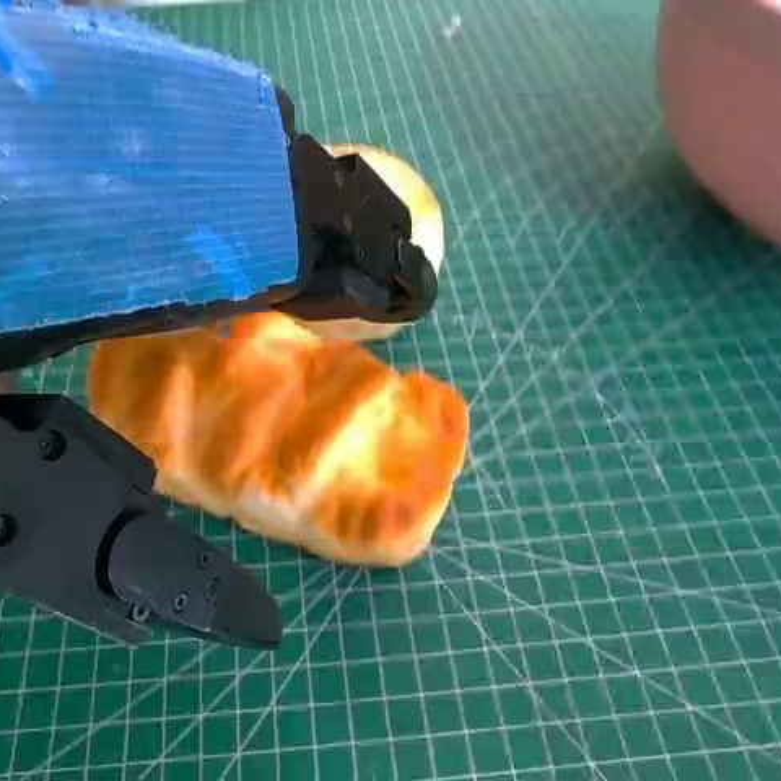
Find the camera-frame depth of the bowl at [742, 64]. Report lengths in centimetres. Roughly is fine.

19 cm.

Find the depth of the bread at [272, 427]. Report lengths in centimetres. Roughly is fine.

16 cm.

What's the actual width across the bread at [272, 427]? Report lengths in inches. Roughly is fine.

2 in.

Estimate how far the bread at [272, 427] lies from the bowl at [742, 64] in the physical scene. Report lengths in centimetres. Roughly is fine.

18 cm.

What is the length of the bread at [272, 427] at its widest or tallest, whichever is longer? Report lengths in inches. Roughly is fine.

4 in.

